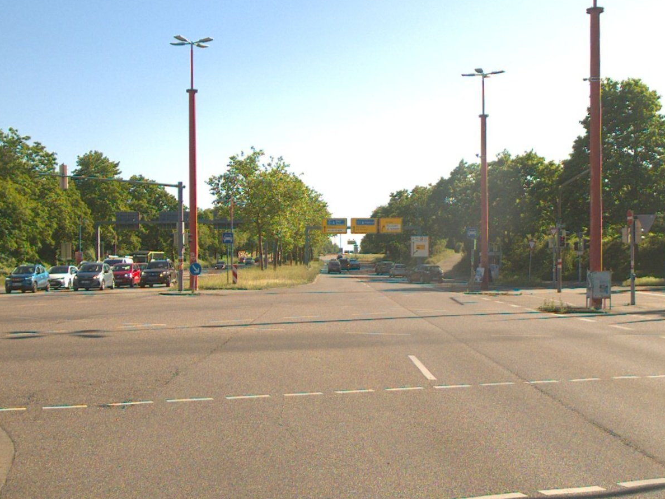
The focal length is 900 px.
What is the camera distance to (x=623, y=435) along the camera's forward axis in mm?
8345

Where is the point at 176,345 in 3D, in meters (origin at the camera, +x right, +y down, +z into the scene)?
(-2.91, 1.70, 16.84)

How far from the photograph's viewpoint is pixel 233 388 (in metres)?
11.3

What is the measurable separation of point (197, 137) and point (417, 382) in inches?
1485

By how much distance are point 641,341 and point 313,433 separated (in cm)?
1181

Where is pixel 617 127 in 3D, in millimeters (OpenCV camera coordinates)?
(20752, -8448, 65998)

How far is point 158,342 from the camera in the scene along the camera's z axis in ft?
57.6

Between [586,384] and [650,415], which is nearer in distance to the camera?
[650,415]

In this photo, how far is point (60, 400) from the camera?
408 inches

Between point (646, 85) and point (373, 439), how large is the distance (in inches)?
2536

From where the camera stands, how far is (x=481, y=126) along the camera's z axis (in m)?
55.2

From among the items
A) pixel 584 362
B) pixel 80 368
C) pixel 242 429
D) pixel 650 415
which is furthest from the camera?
pixel 584 362

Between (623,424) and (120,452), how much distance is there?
16.0 ft

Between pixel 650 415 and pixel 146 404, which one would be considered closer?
pixel 650 415

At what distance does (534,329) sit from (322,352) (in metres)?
7.34

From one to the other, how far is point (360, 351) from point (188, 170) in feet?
110

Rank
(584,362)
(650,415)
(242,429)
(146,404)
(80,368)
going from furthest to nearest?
(584,362)
(80,368)
(146,404)
(650,415)
(242,429)

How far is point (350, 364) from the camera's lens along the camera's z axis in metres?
13.9

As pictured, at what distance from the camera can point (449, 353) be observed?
15.6m

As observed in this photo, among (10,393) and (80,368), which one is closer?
(10,393)

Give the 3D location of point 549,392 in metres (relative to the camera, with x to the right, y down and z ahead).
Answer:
(2.70, 1.70, 11.24)

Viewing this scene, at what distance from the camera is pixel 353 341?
703 inches

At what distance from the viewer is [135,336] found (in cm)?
1879
